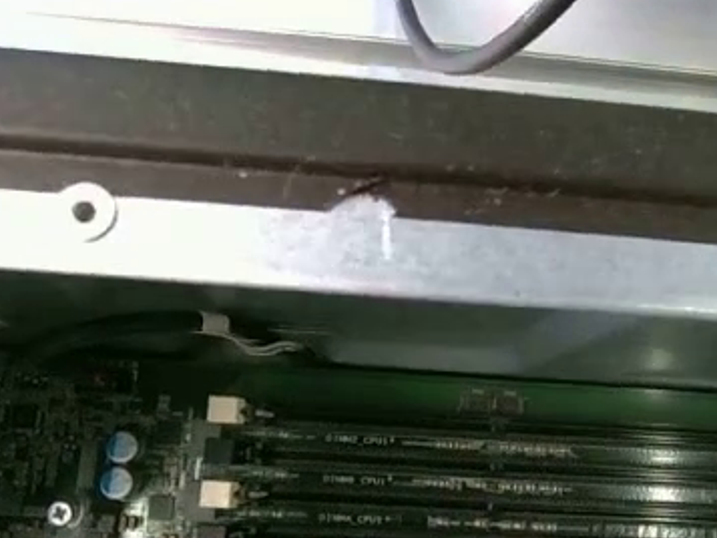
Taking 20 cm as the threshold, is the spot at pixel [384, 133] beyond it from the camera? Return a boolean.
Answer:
False
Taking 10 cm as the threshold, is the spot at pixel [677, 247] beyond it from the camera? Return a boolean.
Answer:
False
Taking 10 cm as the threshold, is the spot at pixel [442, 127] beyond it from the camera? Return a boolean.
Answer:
False
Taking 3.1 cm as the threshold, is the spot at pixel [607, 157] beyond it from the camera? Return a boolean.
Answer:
True
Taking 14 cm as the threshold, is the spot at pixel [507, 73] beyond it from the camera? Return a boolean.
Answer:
True
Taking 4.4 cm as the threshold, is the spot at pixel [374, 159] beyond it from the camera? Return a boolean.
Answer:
True
